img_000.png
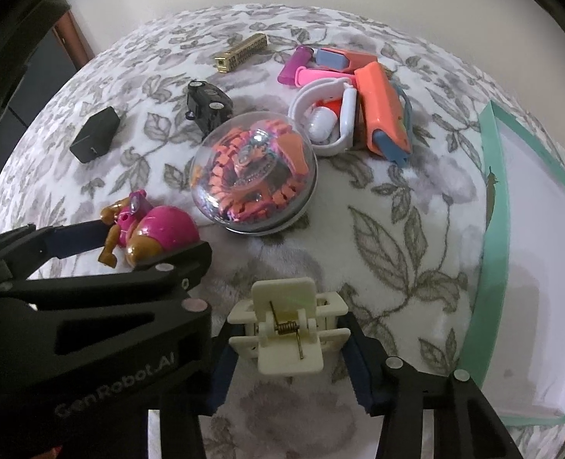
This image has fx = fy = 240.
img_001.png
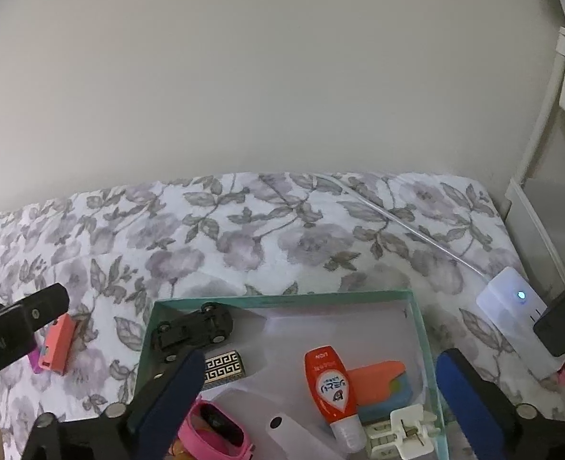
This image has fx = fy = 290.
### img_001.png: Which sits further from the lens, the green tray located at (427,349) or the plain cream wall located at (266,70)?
the plain cream wall

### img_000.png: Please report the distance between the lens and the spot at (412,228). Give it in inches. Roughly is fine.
5 inches

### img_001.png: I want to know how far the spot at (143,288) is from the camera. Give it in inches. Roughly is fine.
11 inches

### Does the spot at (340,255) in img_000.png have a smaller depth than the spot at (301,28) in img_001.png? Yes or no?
yes

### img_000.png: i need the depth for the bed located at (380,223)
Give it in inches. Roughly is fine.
5 inches

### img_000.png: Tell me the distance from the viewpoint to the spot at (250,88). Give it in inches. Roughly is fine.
7 inches

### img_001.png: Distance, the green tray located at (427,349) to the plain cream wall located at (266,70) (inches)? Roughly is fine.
14 inches

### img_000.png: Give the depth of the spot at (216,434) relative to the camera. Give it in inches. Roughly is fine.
4 inches

